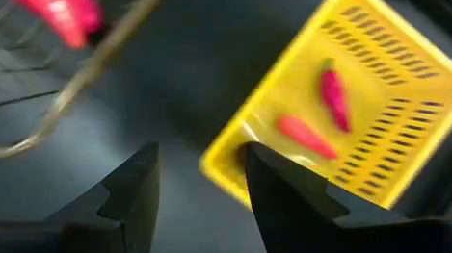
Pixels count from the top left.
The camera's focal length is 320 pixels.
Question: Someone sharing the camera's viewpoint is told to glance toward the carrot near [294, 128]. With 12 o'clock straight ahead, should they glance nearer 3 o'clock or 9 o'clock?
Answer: 3 o'clock.

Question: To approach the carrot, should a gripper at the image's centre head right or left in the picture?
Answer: Right.

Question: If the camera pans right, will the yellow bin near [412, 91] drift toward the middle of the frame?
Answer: Yes.

